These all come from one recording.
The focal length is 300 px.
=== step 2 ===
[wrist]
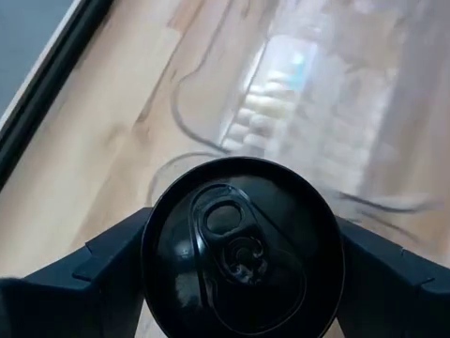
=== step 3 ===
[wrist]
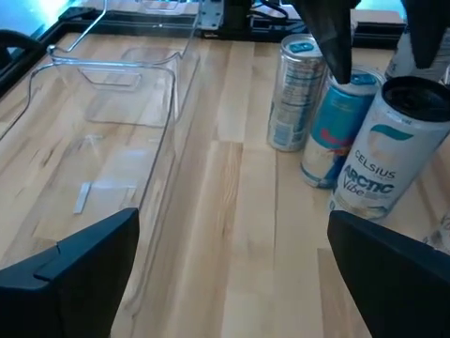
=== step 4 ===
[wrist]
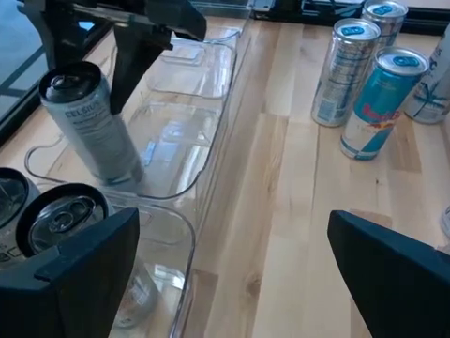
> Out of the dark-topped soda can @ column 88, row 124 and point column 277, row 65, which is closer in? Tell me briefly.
It's the dark-topped soda can @ column 88, row 124.
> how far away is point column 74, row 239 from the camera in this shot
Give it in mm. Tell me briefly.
77mm, roughly.
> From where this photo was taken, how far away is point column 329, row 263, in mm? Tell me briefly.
Maybe 328mm.
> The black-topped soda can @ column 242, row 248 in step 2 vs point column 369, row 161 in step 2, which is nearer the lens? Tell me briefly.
The black-topped soda can @ column 242, row 248 in step 2 is nearer.
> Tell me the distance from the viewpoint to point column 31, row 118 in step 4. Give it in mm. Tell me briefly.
Close to 470mm.
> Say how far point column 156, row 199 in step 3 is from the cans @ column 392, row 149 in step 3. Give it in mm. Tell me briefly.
Best guess: 243mm.
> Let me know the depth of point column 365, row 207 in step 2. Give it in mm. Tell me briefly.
278mm, roughly.
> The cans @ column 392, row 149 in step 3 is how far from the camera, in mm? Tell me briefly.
It's 239mm away.
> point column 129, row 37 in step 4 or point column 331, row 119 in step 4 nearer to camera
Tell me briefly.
That's point column 129, row 37 in step 4.
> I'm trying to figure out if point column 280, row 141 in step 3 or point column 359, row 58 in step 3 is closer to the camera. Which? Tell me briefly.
That's point column 280, row 141 in step 3.
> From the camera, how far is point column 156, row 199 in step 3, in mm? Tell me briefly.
Roughly 353mm.
